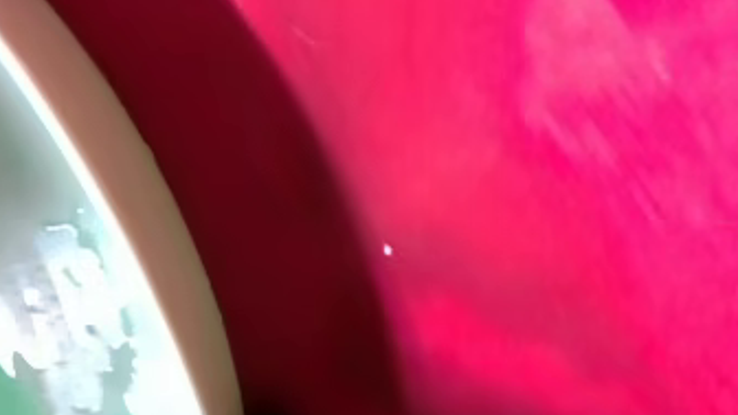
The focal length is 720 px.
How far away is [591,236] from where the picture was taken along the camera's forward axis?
0.224 ft

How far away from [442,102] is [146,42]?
36 mm

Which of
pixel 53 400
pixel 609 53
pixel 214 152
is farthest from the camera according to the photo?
pixel 53 400

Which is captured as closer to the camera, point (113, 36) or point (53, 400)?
point (113, 36)

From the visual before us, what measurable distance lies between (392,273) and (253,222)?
18 mm

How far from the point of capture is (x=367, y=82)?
7.1cm

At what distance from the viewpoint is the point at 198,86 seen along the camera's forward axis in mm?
80

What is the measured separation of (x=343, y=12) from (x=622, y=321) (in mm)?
39

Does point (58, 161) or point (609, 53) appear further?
point (58, 161)

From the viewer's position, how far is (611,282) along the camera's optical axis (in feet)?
0.227

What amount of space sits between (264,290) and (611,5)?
49 mm

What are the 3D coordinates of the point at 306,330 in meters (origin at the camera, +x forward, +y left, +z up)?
(0.086, 0.008, -0.015)

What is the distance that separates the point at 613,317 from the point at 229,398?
0.045 m

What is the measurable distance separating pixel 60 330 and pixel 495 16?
7.8 cm

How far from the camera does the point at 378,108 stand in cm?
7.2

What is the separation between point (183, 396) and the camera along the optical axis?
0.097 m

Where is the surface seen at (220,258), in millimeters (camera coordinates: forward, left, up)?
(88, 19, -6)

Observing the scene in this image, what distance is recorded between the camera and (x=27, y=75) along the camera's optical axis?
0.265 ft

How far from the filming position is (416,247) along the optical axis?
0.249 feet

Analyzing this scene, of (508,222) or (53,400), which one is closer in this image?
(508,222)

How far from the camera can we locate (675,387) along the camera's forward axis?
0.071 metres

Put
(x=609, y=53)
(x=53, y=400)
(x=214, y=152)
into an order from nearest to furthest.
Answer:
(x=609, y=53) < (x=214, y=152) < (x=53, y=400)

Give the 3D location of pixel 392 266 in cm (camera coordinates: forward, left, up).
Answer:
(7.8, -0.2, -0.6)
